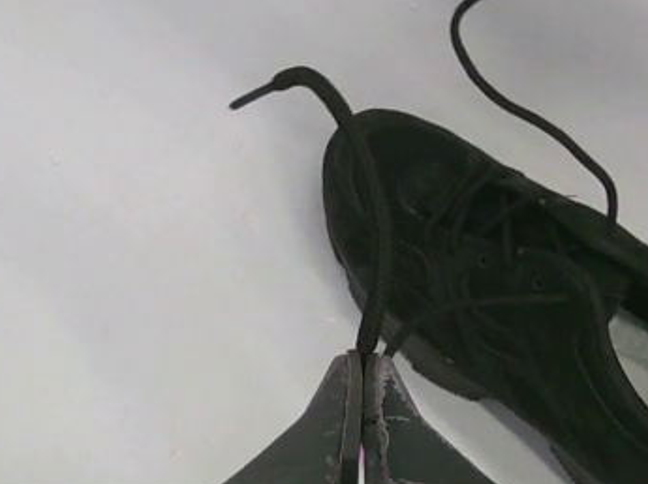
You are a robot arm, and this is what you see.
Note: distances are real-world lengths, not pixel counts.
> How much distance lies between pixel (585, 346) and pixel (504, 483), point to point? Reply in plain English.
roughly 10.9 cm
> Estimate how far pixel (220, 396) lies from pixel (310, 306) in the physical scene. Reply in plain English.
It comes to 7.0 cm.
> Any idea how far pixel (506, 250) is from pixel (325, 45)? Reply in plain English.
It comes to 23.5 cm.
> Camera distance of pixel (310, 306)? Reply in plain English.
Pixel (310, 306) sits about 41.1 cm away.
> Would you say pixel (506, 250) lies more than 10 cm from where the camera is? Answer yes or no.
Yes.
> What's the distance from my viewpoint to pixel (220, 396)? Reply in plain English.
It's roughly 39.9 cm from the lens.
> For this image, determine the depth of pixel (504, 483). Reply in plain English.
The depth is 35.4 cm.
